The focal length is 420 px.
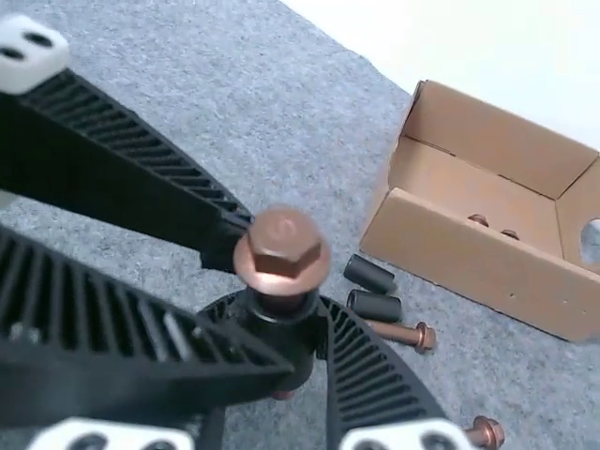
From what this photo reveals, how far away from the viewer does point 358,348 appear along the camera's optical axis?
10.4cm

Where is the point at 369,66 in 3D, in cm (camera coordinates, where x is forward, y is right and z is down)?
(54.5, 7.8, -20.5)

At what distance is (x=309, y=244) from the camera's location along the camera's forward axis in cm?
9.1

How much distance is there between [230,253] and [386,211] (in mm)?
211

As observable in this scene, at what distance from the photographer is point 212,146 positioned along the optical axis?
1.213ft

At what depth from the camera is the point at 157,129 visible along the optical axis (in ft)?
1.192

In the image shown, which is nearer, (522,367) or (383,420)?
(383,420)

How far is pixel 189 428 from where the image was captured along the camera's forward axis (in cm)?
7.6

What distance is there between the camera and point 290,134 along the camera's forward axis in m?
0.410

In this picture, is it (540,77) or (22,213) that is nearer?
(22,213)

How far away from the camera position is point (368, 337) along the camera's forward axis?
10.5 cm

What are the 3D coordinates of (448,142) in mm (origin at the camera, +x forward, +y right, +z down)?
(453, 149, -88)

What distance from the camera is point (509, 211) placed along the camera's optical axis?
16.63 inches

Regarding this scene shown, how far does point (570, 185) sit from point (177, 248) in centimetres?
39.1

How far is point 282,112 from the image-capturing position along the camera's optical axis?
1.409ft

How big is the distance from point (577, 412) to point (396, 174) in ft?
0.782

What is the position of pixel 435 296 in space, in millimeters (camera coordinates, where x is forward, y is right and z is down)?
(328, 98, 55)

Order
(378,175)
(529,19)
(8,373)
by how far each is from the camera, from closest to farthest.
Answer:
(8,373) → (378,175) → (529,19)

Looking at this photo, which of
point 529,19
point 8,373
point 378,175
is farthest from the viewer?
point 529,19

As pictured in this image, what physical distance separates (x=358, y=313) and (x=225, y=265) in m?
0.193

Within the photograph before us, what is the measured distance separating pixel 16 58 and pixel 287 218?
0.065 meters

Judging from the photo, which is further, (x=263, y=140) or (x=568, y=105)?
(x=568, y=105)

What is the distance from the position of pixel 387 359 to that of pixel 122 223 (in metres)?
0.069
